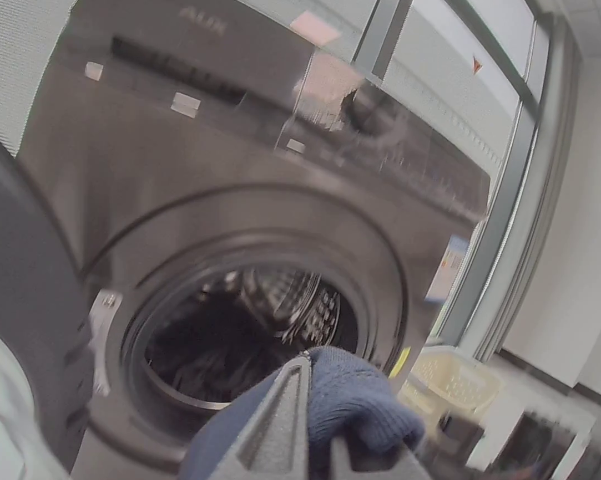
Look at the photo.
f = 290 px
the spot at pixel (177,52)-the spot at pixel (317,153) closer to camera ... the spot at pixel (177,52)
the spot at pixel (485,357) depth from viewpoint ... 191.9 centimeters
the spot at pixel (297,168) distance to camera ... 27.6 centimeters
the spot at pixel (311,265) camera depth ... 32.1 centimeters
distance from the spot at pixel (297,168) to the spot at pixel (317,153) ... 2.5 centimeters
the spot at pixel (201,316) rearward offset from the spot at pixel (171,27) ... 41.7 centimeters
